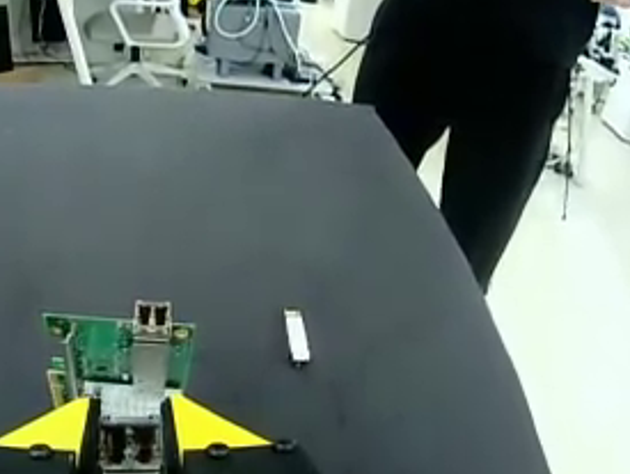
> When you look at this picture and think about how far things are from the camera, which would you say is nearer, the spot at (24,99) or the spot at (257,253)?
the spot at (257,253)
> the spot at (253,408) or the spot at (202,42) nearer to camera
the spot at (253,408)
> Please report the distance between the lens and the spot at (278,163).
0.582 metres
